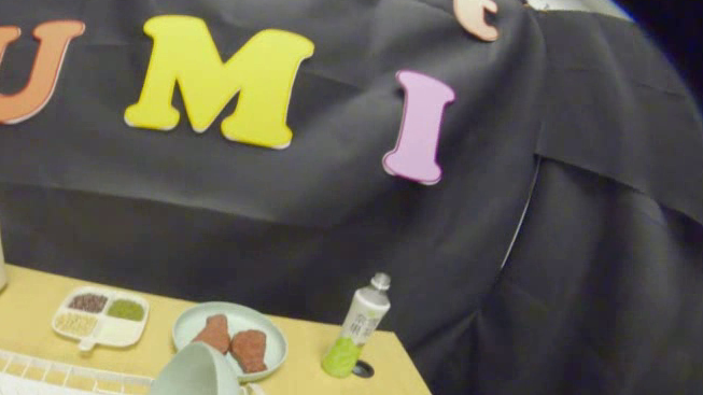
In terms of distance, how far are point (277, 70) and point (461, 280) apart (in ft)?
2.58

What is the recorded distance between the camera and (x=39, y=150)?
1.658 ft

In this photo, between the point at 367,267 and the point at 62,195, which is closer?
the point at 62,195

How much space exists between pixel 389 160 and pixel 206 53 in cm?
47.5

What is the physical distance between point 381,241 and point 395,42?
571 millimetres

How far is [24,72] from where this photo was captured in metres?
0.45

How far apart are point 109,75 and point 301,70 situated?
397mm

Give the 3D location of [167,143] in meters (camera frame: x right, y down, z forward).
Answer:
(-0.355, -0.141, 0.627)

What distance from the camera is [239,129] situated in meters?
0.68

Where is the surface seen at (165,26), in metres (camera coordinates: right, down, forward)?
(-0.323, -0.441, 0.567)

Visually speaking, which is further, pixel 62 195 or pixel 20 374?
pixel 62 195

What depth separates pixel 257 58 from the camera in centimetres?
66.4

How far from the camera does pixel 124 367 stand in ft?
1.15

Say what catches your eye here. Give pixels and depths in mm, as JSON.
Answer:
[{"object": "green tube", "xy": [355, 326], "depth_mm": 528}]

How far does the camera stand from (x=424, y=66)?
0.81 m

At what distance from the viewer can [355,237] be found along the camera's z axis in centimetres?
82.4

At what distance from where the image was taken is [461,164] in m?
0.89

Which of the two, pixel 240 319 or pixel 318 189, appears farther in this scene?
pixel 318 189
